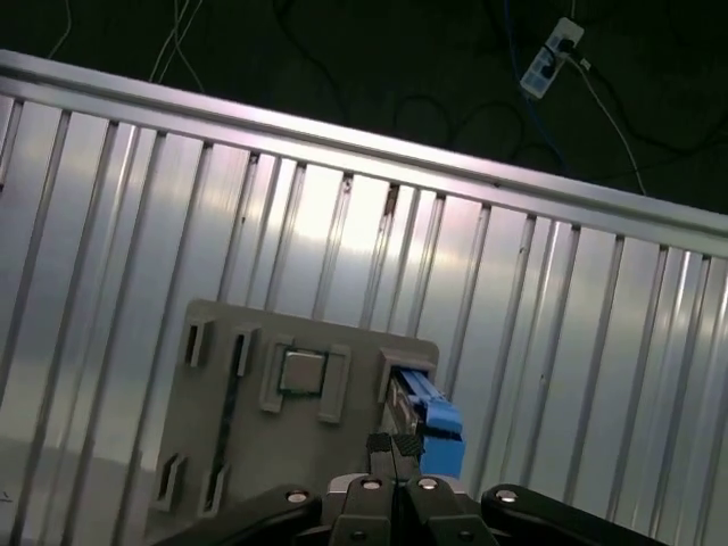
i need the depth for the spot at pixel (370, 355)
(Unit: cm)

Approximately 36.6 cm.

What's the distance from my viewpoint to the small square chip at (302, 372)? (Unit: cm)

The small square chip at (302, 372) sits about 35.5 cm away.

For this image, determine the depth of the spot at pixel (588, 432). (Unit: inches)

I'd estimate 14.9 in.

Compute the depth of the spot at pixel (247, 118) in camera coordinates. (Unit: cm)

37.5 cm, roughly.

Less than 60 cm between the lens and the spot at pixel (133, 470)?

yes

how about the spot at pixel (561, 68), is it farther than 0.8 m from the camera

yes

